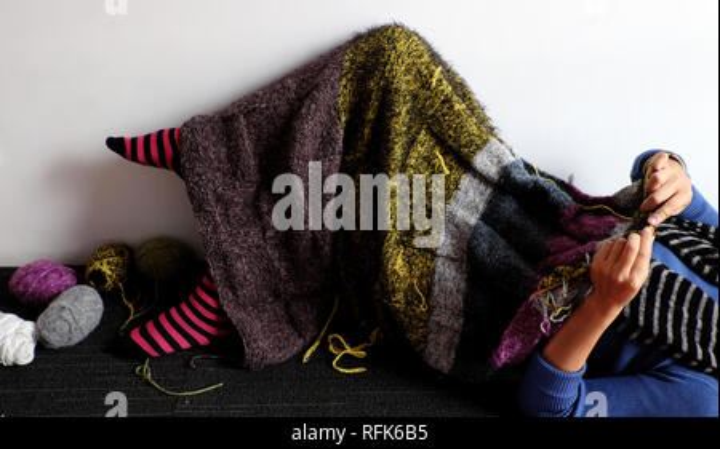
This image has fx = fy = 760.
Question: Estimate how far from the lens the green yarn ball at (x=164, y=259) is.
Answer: The camera sees the green yarn ball at (x=164, y=259) at a depth of 1.61 m.

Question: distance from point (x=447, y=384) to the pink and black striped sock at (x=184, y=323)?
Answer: Taking depth into account, point (x=447, y=384) and the pink and black striped sock at (x=184, y=323) are 0.52 m apart.

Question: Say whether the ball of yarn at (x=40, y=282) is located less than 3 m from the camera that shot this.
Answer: Yep

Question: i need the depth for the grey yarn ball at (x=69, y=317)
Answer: The camera is separated from the grey yarn ball at (x=69, y=317) by 1.47 m.

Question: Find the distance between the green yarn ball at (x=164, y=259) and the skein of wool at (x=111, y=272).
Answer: As the crow flies, the green yarn ball at (x=164, y=259) to the skein of wool at (x=111, y=272) is 0.11 m.

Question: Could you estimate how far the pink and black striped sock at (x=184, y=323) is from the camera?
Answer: The pink and black striped sock at (x=184, y=323) is at a depth of 1.49 m.

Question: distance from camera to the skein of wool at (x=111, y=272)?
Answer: The z-distance from the camera to the skein of wool at (x=111, y=272) is 1.60 m.

